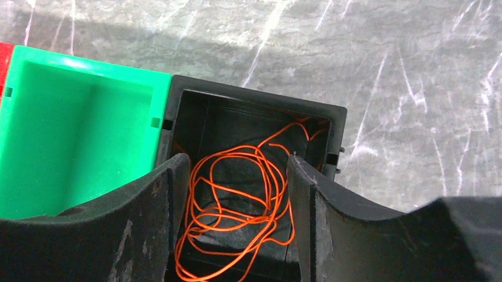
To line the gripper up with the green bin near (86,76), it needs to move 120 mm left.
Laterally, the black bin near (254,101) lies away from the gripper tips by 10 mm right.
Looking down the gripper's axis, the fingertips are behind the black bin near (254,101) by 51 mm.
